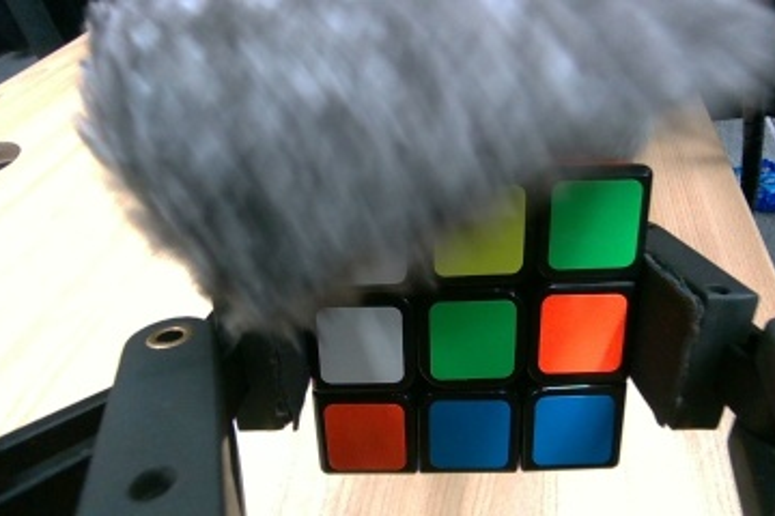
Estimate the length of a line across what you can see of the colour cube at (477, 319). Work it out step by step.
True size ≈ 5.9 cm
Edge pixels: (316, 323), (628, 316)
Size in the image = sqrt((628 - 316)^2 + (323 - 316)^2) = 312 px
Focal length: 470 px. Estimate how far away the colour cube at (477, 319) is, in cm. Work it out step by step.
Distance from the camera = focal length * true size / size in the image = 470 * 5.9 / 312 = 8.9 cm
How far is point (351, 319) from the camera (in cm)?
8.7
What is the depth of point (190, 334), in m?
0.074
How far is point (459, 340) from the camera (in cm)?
8.8
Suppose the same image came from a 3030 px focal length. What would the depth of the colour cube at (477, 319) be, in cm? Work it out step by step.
Distance from the camera = focal length * true size / size in the image = 3030 * 5.9 / 312 = 57.3 cm
